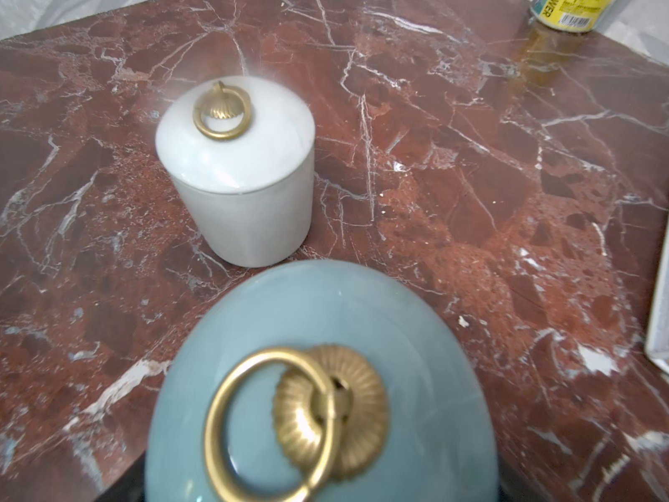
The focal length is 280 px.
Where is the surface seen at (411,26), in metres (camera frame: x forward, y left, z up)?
(0.350, -0.092, 0.254)

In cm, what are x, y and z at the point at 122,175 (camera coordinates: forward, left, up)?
(21.0, 16.6, 5.4)

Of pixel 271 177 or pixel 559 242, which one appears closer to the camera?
pixel 271 177

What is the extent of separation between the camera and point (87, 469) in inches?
5.01

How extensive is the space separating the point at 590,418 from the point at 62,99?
0.45 m

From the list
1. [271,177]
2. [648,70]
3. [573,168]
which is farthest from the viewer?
[648,70]

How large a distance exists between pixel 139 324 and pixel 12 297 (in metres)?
0.08

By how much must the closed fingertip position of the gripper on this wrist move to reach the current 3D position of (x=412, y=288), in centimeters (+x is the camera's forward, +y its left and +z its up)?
(9.2, -5.5, 2.9)

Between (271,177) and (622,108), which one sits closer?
(271,177)

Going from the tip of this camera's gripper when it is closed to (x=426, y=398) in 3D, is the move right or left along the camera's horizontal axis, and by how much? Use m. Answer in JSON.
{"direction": "right", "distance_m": 0.024}

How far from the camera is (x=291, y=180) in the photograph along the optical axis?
0.423 feet

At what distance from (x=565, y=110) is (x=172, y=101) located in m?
0.38

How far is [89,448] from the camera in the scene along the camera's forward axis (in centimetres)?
13.1

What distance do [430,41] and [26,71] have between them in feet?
1.39

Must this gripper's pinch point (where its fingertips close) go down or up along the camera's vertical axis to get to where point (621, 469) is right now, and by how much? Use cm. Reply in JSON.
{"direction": "down", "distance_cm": 5.2}

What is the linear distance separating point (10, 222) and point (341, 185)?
23.7 centimetres

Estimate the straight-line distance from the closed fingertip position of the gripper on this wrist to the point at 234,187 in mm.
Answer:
87

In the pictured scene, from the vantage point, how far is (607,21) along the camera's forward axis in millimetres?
380

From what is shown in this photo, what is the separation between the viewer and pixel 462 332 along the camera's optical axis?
6.95 inches

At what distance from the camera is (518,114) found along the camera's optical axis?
0.926ft

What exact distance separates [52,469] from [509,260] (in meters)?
0.28

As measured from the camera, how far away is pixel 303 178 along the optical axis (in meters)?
0.14

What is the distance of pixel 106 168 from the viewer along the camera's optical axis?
212mm

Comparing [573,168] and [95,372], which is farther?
[573,168]

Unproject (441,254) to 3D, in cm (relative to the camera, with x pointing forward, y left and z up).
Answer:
(20.1, -7.3, -0.2)

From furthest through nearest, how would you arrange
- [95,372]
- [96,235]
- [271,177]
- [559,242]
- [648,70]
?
[648,70]
[559,242]
[96,235]
[95,372]
[271,177]

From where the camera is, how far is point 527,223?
221mm
